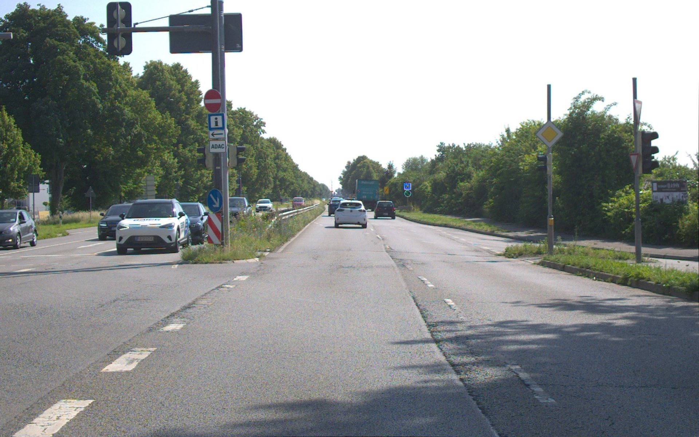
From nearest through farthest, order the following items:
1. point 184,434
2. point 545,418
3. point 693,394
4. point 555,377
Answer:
point 184,434 < point 545,418 < point 693,394 < point 555,377

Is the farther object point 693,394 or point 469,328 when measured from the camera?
point 469,328

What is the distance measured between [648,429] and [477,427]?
1.10 m

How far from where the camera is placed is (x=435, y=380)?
10.1 metres

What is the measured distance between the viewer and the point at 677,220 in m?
50.5

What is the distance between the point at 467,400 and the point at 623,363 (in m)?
2.49

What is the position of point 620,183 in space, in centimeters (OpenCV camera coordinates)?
(1255, -139, 5727)

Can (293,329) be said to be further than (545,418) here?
Yes

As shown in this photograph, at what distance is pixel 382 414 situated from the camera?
8.51m

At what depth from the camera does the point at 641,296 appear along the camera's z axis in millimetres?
18389

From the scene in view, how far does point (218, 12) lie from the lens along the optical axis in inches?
1278

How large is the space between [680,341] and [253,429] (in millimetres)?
6126

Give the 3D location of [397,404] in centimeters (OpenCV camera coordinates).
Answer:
(36, 137, 906)

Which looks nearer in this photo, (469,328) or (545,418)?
(545,418)

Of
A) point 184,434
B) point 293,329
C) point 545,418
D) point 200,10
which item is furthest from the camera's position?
point 200,10

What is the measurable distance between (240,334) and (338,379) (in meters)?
3.40

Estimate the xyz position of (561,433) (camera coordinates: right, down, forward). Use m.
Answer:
(1.37, 1.39, 7.94)

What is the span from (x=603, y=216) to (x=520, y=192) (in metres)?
19.2

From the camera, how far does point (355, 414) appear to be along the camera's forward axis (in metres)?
8.66

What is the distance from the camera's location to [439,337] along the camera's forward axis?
13243mm

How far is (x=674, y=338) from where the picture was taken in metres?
13.1

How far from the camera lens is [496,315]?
15602mm

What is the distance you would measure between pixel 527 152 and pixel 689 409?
65.2m
